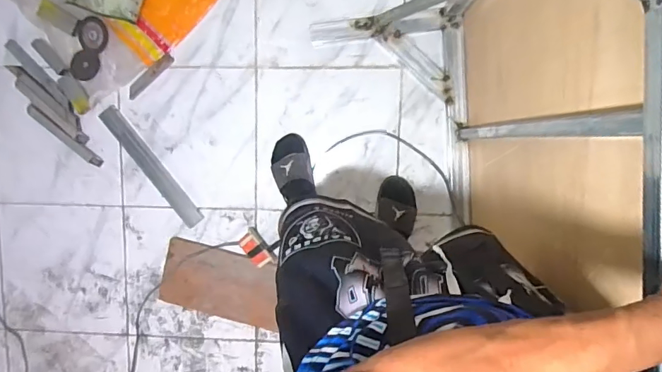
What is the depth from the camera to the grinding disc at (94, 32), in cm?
122.4
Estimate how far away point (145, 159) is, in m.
1.230
